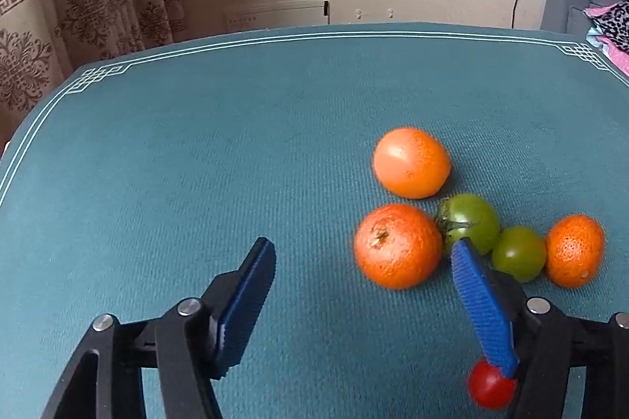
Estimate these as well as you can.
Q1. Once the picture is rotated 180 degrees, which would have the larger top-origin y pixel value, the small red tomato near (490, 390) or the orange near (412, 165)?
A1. the orange

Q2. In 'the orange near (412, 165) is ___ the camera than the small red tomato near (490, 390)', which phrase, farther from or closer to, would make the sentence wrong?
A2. closer to

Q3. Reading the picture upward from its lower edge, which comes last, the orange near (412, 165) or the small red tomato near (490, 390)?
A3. the orange

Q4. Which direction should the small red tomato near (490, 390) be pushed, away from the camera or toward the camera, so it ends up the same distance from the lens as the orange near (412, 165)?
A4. away from the camera

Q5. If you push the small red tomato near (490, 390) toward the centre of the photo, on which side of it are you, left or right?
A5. right

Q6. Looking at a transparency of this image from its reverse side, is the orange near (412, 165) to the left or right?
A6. left

